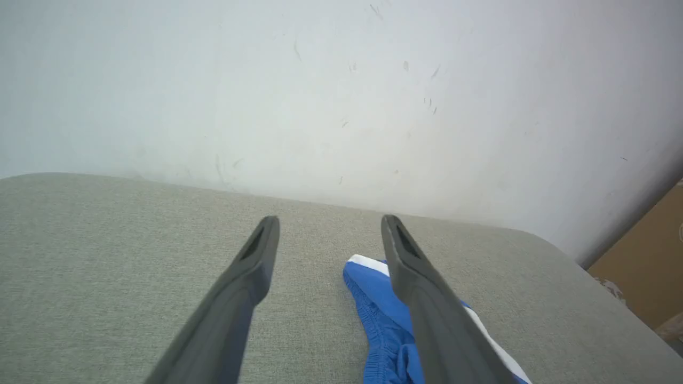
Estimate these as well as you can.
Prompt: Depth estimate for the spot at pixel x=295, y=341, please. Answer in inches. Leave out the unit.
Response: 9

Prompt: Give me the range from the camera to the spot at pixel x=202, y=287. Answer in inches. Leave out the unit.
Response: 10

Prompt: So how far is the spot at pixel x=442, y=287 from the spot at pixel x=153, y=255 in inches? Leave out the unit.
Response: 12

Prompt: checking depth order, the spot at pixel x=442, y=287 or the spot at pixel x=85, y=358 nearer the camera?
Response: spot at pixel x=442, y=287

